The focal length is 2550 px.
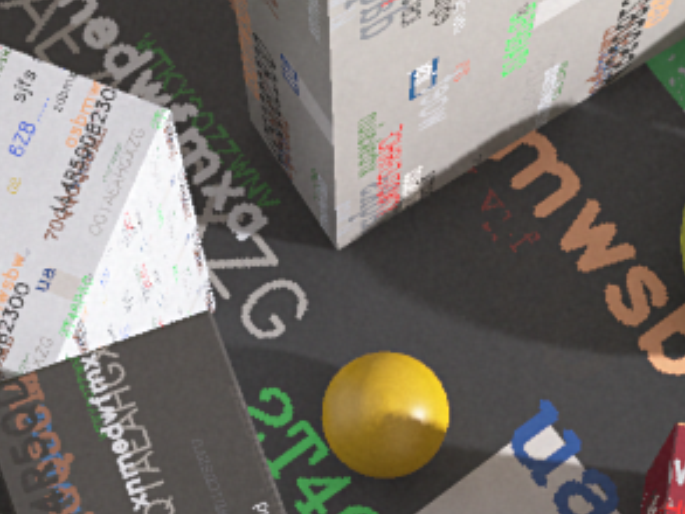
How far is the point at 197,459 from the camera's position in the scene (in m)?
0.525

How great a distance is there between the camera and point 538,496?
0.814 metres

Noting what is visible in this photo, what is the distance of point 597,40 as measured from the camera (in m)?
0.793

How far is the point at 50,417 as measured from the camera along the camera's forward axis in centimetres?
52.7

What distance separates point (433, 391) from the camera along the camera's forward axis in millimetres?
790

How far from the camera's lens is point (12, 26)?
33.75 inches
